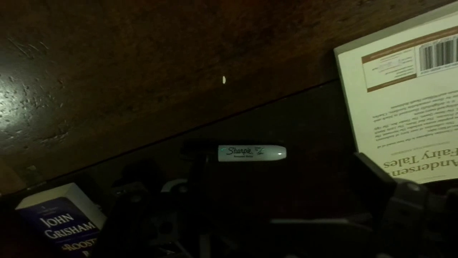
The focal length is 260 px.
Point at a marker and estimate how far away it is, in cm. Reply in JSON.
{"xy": [233, 153], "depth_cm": 33.9}
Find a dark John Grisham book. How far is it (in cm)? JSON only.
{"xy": [59, 210], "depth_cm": 39.9}
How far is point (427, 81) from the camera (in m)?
0.257
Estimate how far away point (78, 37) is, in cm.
30.3
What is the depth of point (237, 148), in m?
0.340
